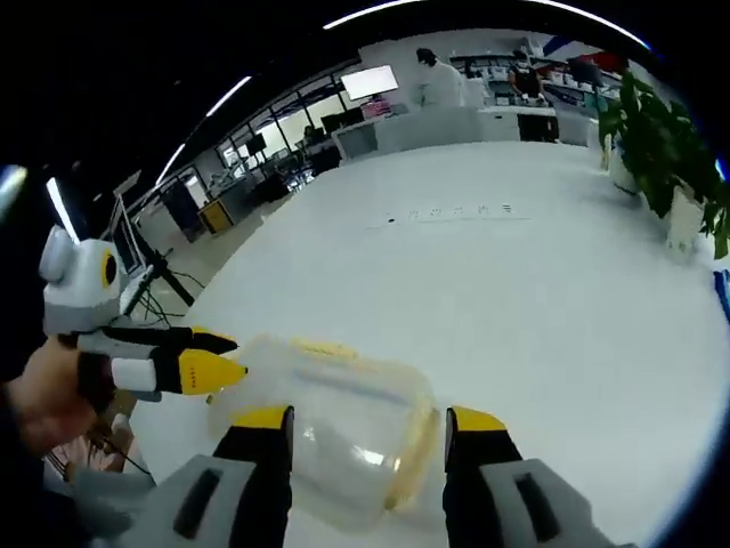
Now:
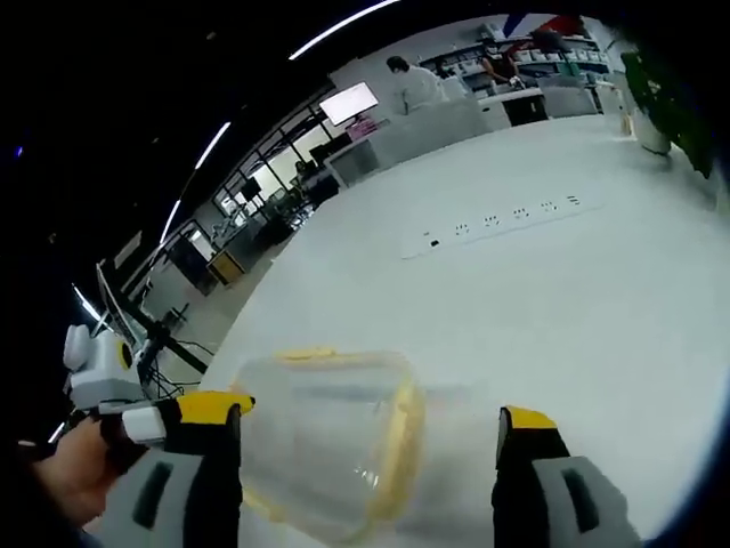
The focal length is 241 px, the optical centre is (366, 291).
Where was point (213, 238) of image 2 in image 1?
[210, 186]
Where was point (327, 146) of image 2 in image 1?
[340, 116]
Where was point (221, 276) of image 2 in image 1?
[210, 225]
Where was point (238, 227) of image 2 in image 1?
[236, 179]
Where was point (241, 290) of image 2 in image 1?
[227, 242]
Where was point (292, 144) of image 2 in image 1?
[306, 108]
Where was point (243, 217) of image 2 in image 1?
[242, 170]
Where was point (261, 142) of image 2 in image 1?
[276, 100]
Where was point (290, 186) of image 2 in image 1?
[294, 148]
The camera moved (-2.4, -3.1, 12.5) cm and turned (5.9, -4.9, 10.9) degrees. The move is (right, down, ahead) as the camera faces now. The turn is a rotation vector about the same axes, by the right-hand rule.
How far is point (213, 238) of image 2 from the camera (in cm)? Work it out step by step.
In image 1: (210, 186)
Lens distortion: too large to triangulate
Depth: about 440.6 cm
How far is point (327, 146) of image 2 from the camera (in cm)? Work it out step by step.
In image 1: (340, 116)
Lens distortion: too large to triangulate
Depth: about 402.8 cm
